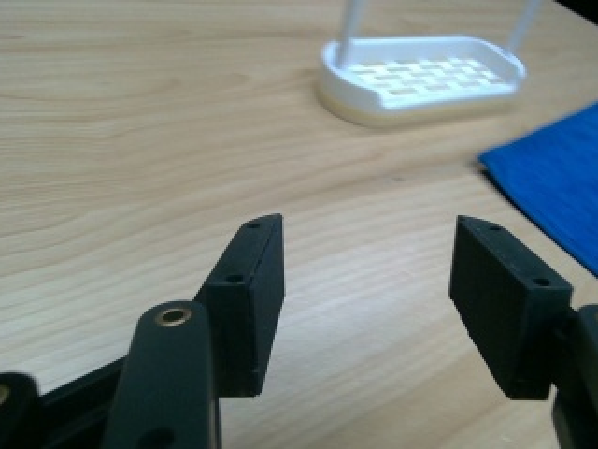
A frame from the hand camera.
Measured from the camera, the farther of the spot at pixel (x=152, y=324) and the spot at pixel (x=443, y=302) is the spot at pixel (x=443, y=302).
In this image, the spot at pixel (x=410, y=135) is behind the spot at pixel (x=333, y=384) by roughly 11.3 cm.
The camera sees the spot at pixel (x=324, y=219) at a depth of 19.8 cm.
From where the picture was taken, the spot at pixel (x=6, y=64) is about 23.6 cm away.
From the viewpoint of this photo, the spot at pixel (x=249, y=421) is 13.4 cm away.
The actual distance between the spot at pixel (x=6, y=64) and the spot at pixel (x=443, y=302) is close to 26.3 cm.
Going straight from the spot at pixel (x=152, y=324) to the spot at pixel (x=249, y=421) covers 8.3 cm.
